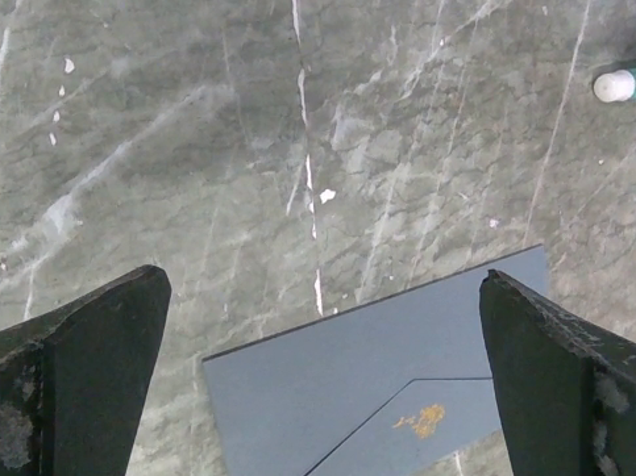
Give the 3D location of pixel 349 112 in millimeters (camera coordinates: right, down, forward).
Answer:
(16, -64, 285)

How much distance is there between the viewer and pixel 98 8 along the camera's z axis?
23.1 cm

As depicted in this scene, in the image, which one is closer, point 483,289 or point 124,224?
point 483,289

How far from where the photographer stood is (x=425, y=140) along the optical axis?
1.005 feet

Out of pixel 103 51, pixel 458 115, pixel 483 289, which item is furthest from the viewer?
pixel 458 115

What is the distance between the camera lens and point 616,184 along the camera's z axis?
377 millimetres

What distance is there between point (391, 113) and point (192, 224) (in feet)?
0.384

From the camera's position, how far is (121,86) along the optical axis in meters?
0.239

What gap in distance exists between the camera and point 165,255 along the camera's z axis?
0.259 meters

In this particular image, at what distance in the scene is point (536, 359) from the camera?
0.104 meters

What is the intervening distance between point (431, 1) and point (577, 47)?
0.114 meters

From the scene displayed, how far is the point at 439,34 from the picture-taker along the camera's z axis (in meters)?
0.299

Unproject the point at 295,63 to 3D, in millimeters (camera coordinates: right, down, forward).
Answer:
(-10, -83, 269)

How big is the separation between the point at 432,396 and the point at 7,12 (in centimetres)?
28.5

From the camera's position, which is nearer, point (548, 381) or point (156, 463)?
point (548, 381)

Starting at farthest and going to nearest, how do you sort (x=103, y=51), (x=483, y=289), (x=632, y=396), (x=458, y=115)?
(x=458, y=115) → (x=103, y=51) → (x=483, y=289) → (x=632, y=396)

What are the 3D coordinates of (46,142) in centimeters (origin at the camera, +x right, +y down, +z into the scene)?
(-10.9, -3.9, 23.1)

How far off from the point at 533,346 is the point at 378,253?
0.200 m

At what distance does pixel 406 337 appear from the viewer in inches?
12.65

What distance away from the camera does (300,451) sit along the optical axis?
0.305m

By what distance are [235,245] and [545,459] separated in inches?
7.56

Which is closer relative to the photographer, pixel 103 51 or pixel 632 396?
pixel 632 396

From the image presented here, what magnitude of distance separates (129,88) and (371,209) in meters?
0.132
